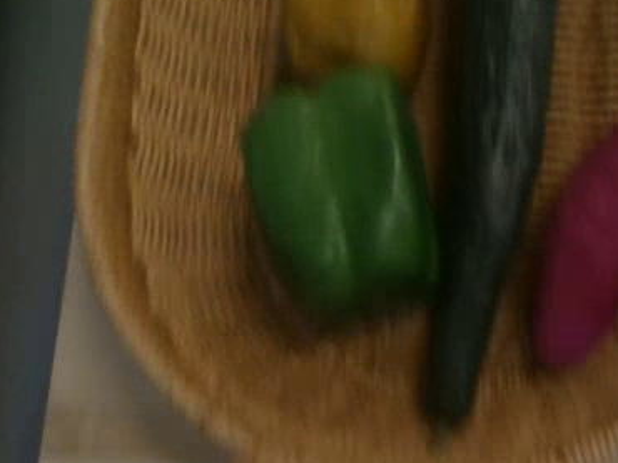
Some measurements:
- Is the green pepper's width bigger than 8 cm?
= Nope.
